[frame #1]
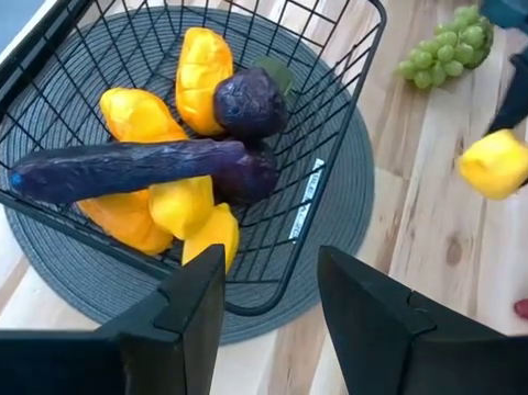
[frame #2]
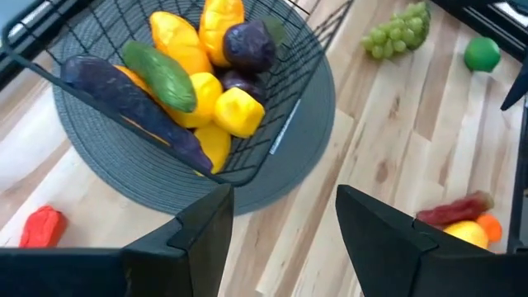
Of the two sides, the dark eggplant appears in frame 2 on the left.
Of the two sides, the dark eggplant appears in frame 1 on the left.
